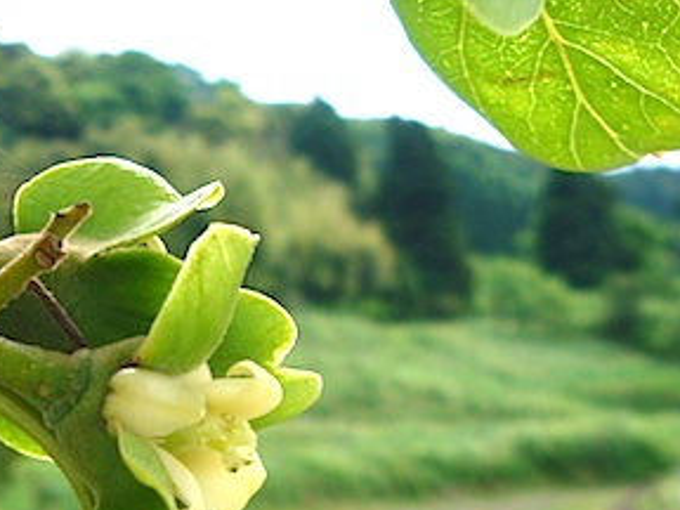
the pale green flower at <197, 435>_width: 2 centimetres
the pale green flower at <197, 435> range from camera: 21 centimetres
